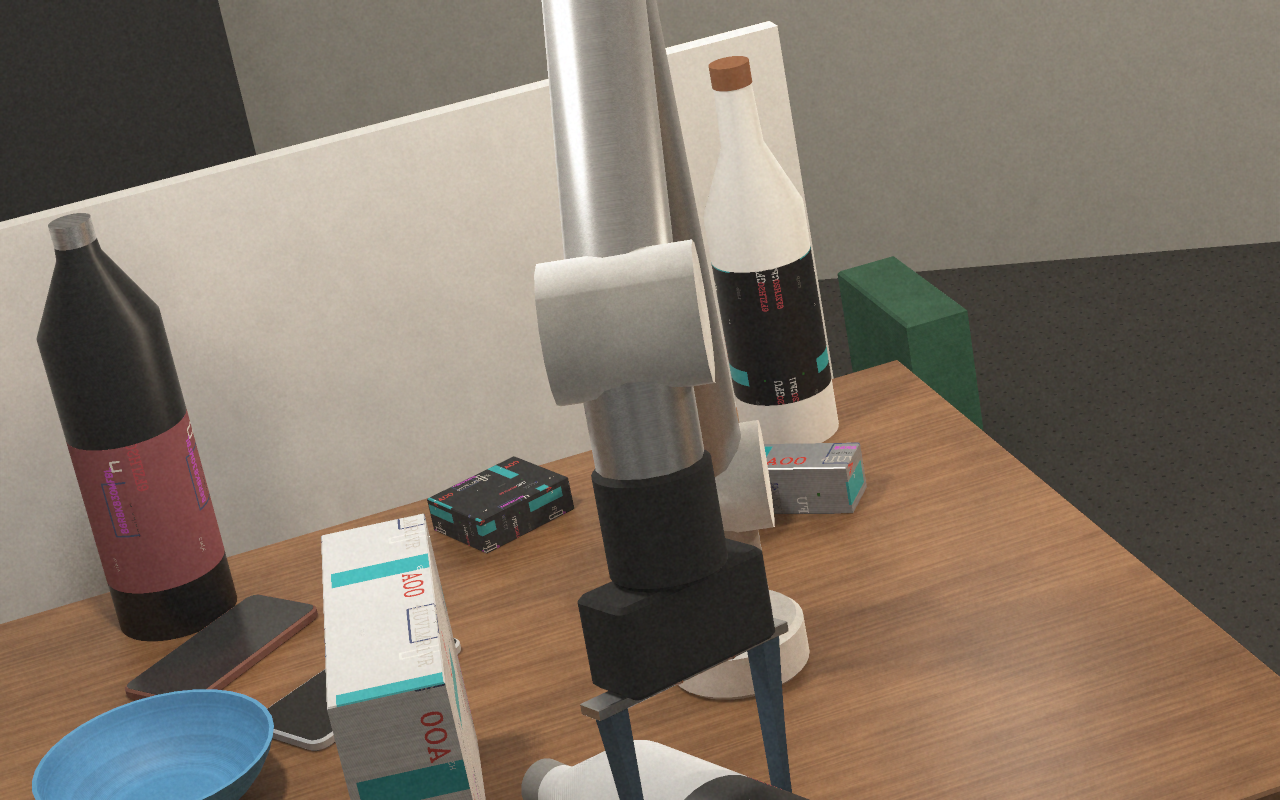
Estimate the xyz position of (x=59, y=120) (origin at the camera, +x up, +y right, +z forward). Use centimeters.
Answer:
(30.9, -64.2, 286.4)

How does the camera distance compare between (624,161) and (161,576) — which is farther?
(161,576)

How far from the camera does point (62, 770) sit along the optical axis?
5.476ft

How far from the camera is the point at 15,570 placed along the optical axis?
2.161 meters

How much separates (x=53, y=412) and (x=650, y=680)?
1007mm

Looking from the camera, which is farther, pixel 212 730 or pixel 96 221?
pixel 96 221

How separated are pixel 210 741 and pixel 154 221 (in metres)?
0.553

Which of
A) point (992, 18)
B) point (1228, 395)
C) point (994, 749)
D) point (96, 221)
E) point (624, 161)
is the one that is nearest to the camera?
point (624, 161)

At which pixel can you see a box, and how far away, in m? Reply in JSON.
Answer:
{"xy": [500, 504], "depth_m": 1.922}

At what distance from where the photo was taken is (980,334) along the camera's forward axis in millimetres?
3913

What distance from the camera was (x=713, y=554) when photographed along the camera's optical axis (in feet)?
4.116

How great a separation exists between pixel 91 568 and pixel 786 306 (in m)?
0.656

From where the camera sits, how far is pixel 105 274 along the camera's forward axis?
179.6cm

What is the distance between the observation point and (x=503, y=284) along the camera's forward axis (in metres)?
2.206

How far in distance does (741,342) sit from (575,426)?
0.348 metres

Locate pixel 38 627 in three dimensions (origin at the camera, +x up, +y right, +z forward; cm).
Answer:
(-17.0, -44.9, 193.4)

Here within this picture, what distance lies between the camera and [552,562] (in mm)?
1883

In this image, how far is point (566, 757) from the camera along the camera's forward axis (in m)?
1.631
